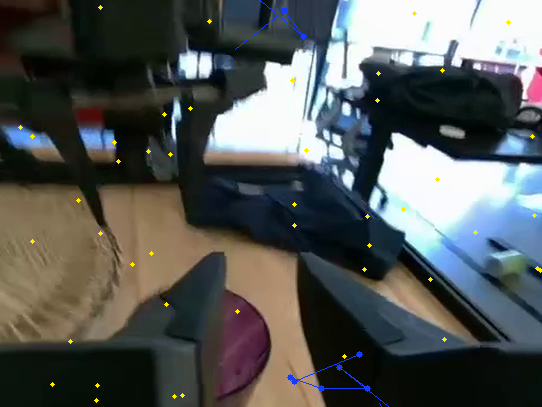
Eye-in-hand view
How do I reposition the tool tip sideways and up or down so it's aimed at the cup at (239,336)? left: 0.7 cm, then down: 9.7 cm
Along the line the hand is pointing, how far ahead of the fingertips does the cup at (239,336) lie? 8.6 cm
